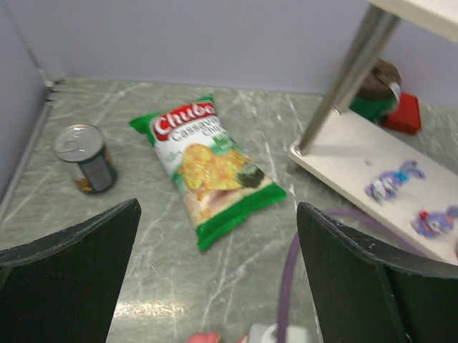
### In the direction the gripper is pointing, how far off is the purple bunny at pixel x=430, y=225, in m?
0.134 metres

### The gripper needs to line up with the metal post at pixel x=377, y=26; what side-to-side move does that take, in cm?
right 17.7 centimetres

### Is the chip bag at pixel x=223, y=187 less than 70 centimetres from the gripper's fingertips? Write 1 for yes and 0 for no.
1

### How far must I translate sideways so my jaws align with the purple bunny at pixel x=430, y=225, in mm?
right 319 millimetres

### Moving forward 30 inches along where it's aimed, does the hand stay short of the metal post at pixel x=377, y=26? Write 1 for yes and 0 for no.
0

